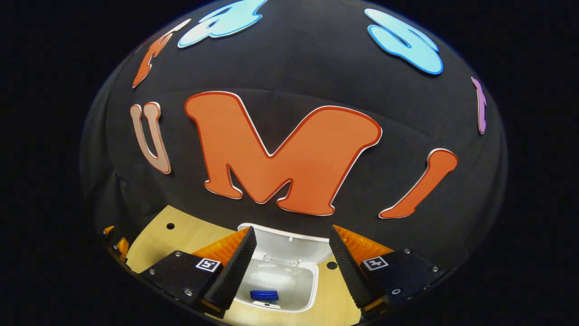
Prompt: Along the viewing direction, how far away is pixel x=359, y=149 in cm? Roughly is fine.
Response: 22 cm.

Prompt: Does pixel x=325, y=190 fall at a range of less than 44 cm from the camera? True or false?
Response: True.

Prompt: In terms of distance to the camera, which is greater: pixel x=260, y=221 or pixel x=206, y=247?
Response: Pixel x=260, y=221 is more distant.

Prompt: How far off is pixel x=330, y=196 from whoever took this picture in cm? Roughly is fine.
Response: Somewhere near 30 cm.

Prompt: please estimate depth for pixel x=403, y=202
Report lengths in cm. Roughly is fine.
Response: Roughly 30 cm.

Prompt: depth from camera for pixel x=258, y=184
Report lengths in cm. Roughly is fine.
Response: Roughly 30 cm from the viewpoint.

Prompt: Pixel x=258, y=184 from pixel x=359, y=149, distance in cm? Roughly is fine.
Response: Roughly 21 cm.

